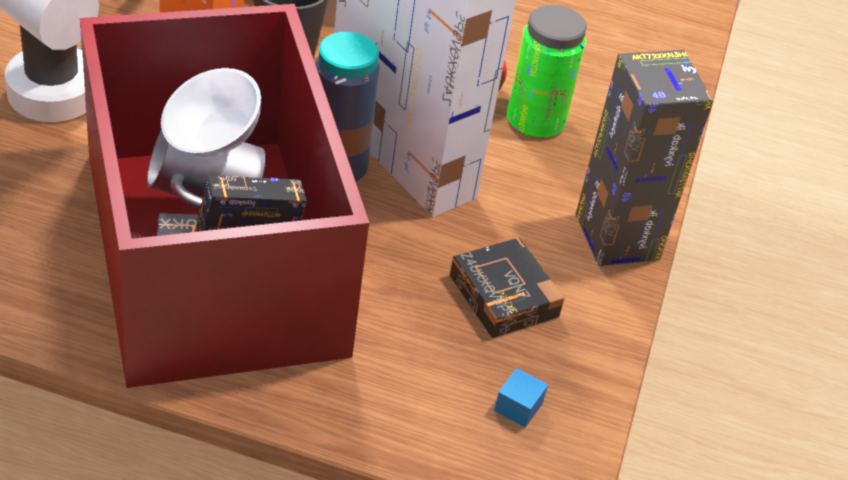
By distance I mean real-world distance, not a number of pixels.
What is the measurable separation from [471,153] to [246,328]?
0.308m

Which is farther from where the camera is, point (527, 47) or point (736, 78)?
point (736, 78)

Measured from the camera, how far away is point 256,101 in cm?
126.7

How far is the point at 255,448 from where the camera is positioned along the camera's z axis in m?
1.203

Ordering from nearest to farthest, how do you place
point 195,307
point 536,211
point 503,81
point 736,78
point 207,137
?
1. point 195,307
2. point 207,137
3. point 536,211
4. point 503,81
5. point 736,78

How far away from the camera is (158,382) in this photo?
1221mm

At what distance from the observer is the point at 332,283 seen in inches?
46.86

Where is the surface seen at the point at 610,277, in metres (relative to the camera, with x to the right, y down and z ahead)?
(0.182, 0.037, 1.378)

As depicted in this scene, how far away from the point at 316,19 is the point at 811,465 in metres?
1.037

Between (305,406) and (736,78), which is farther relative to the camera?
(736,78)

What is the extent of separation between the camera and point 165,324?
117.1 centimetres

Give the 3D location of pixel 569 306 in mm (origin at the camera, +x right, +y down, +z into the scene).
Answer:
(138, 63, 1345)

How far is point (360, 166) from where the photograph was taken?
141.4cm

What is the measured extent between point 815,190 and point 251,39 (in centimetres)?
142.3

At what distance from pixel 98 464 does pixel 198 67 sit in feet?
2.483

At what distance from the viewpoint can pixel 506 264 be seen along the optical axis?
1.335 metres

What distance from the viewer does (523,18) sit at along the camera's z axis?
5.465 feet
